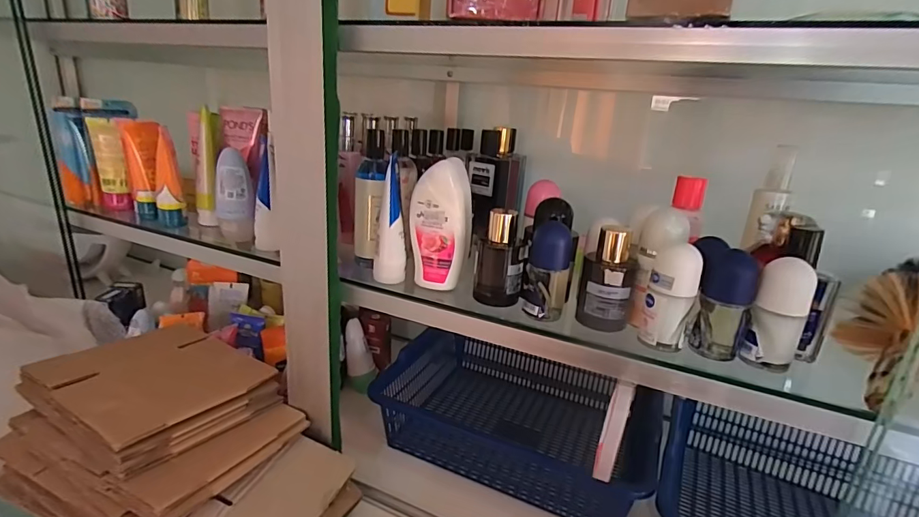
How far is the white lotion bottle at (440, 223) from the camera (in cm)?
46.2
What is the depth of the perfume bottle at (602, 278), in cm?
40.4
